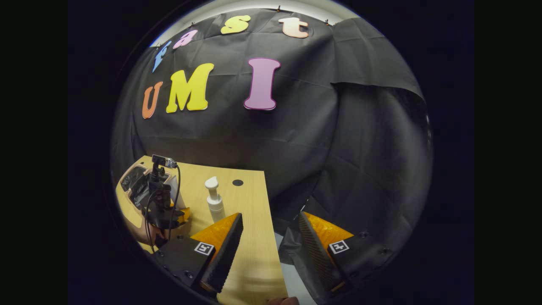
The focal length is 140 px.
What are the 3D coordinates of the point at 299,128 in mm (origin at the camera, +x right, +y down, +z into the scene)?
(181, -245, 777)

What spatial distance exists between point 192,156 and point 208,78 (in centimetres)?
55.6

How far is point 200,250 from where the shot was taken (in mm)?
62

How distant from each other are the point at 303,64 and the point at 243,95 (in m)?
0.42

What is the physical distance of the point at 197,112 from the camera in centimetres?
67.5

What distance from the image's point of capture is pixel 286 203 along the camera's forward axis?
1024mm

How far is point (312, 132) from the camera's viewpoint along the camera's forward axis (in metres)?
0.78

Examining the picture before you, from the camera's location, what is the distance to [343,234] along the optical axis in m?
0.09

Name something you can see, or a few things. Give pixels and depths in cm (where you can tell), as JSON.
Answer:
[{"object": "pump bottle", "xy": [214, 199], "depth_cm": 37.0}, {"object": "desk", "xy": [250, 237]}, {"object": "open suitcase", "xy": [131, 182]}]

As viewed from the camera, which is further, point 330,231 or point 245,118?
point 245,118

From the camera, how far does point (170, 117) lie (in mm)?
649

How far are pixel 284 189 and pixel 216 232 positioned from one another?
875mm

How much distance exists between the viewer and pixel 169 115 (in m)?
0.64

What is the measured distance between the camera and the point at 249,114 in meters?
0.71

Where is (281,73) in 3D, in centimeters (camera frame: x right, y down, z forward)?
(7.0, -57.2, 61.3)

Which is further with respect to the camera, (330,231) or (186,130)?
(186,130)

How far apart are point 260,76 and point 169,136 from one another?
0.68m

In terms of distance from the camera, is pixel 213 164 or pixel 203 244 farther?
pixel 213 164
